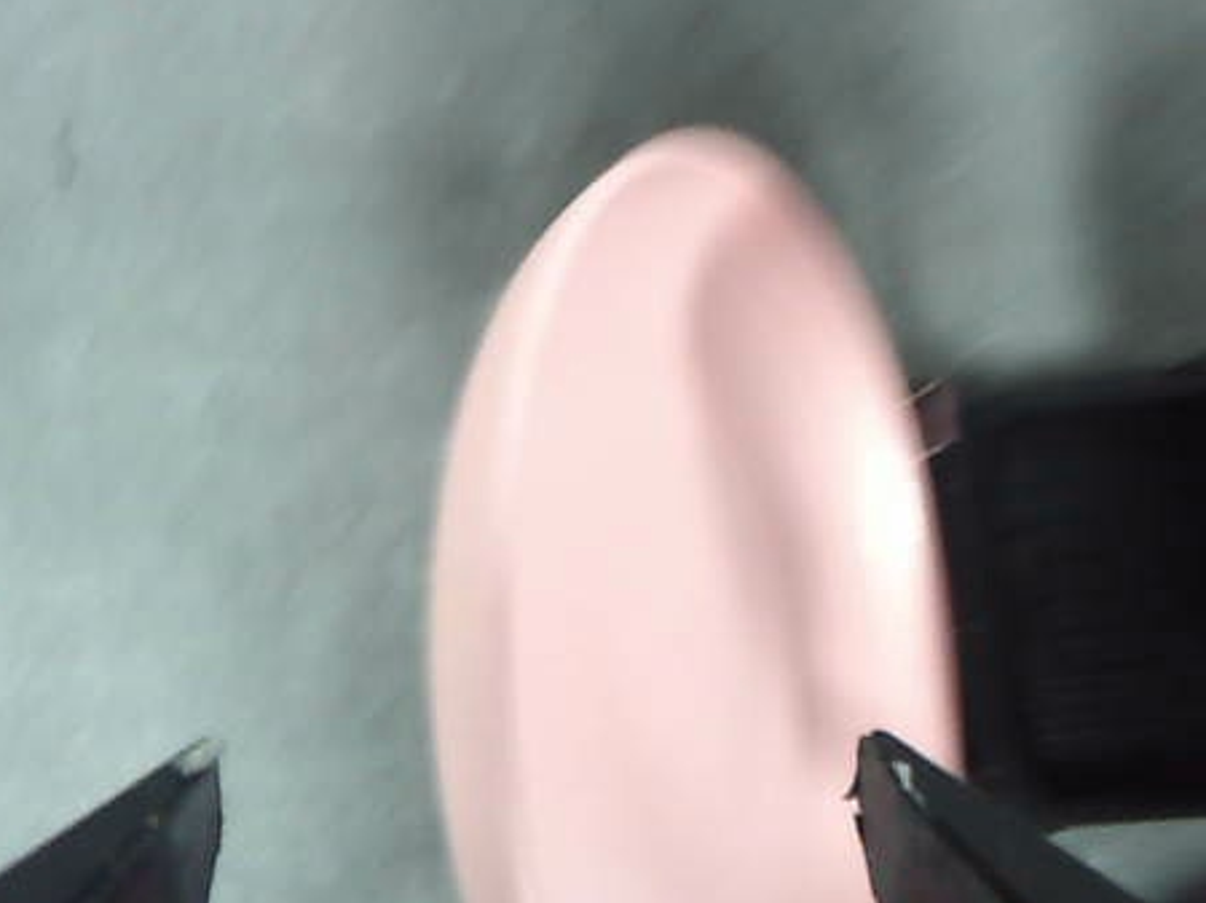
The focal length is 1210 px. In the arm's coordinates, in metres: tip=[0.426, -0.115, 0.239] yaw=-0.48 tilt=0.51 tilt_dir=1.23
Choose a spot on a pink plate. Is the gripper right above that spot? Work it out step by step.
Pink plate: at (700, 647)
Spot straight below the gripper: (594, 727)
Offset right in the image ≈ 0.020 m
Offset up in the image ≈ 0.015 m
Image right, in the arm's axes = (cos(yaw), sin(yaw)) = (cos(-0.48), sin(-0.48)) = (0.887, -0.462)
Image up, in the arm's axes = (-sin(yaw), cos(yaw)) = (0.462, 0.887)
Move = offset right * image right + offset up * image up = 0.020 * (0.887, -0.462) + 0.015 * (0.462, 0.887) = (0.025, 0.004) m
Goal = tip + move = (0.426, -0.115) + (0.025, 0.004) = (0.451, -0.111) m
Length of the move = sqrt(0.025^2 + 0.004^2) = 0.025 m
Lined up (within 0.02 m)? 0.025 >= 0.02, so no
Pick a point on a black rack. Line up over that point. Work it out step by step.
Black rack: at (1116, 574)
Spot straight below the gripper: (594, 727)
Offset right in the image ≈ 0.131 m
Offset up in the image ≈ 0.034 m
Image right, in the arm's axes = (cos(yaw), sin(yaw)) = (cos(-0.48), sin(-0.48)) = (0.887, -0.462)
Image up, in the arm's axes = (-sin(yaw), cos(yaw)) = (0.462, 0.887)
Move = offset right * image right + offset up * image up = 0.131 * (0.887, -0.462) + 0.034 * (0.462, 0.887) = (0.132, -0.030) m
Goal = tip + move = (0.426, -0.115) + (0.132, -0.030) = (0.558, -0.145) m
Length of the move = sqrt(0.132^2 + (-0.030)^2) = 0.135 m
Already lined up (within 0.02 m)? 0.135 >= 0.02, so no
